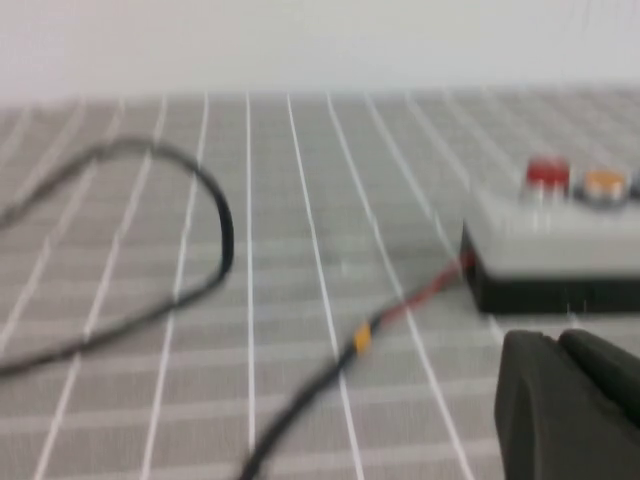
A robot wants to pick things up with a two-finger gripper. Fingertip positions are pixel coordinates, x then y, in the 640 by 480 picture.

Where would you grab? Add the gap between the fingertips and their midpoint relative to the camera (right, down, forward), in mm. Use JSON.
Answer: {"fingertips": [[201, 242], [250, 238]], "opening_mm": 33, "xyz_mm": [-60, -5, 411]}

